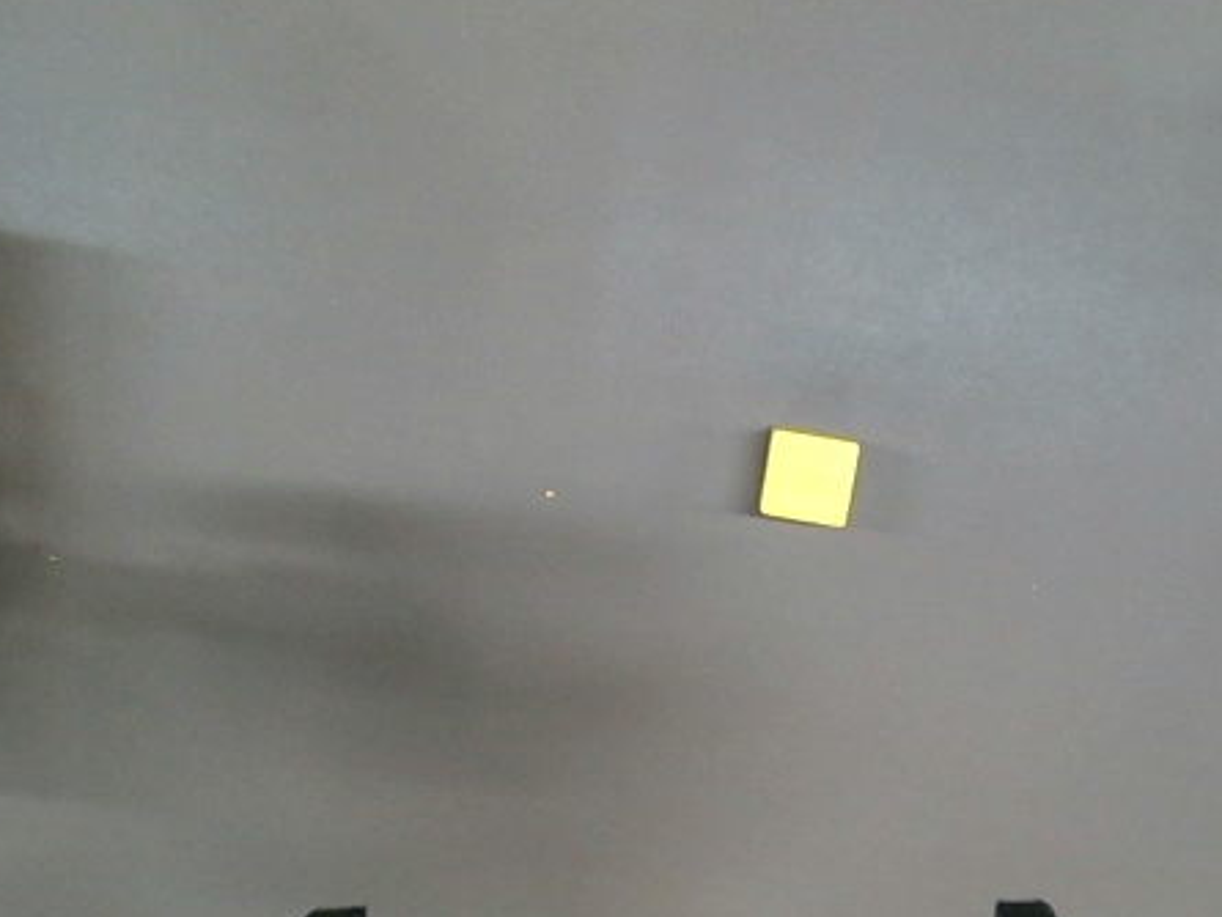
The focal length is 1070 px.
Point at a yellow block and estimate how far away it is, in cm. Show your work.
Location: (808, 476)
Edge pixels: (760, 470), (855, 485)
Size in pixels = sqrt((855 - 760)**2 + (485 - 470)**2) = 96 px
Real size ~ 5.4 cm
Distance = focal length * real size / size in pixels = 1070 * 5.4 / 96 = 60.2 cm
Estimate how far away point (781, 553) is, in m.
0.657
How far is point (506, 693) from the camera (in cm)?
67.2
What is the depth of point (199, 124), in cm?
62.2
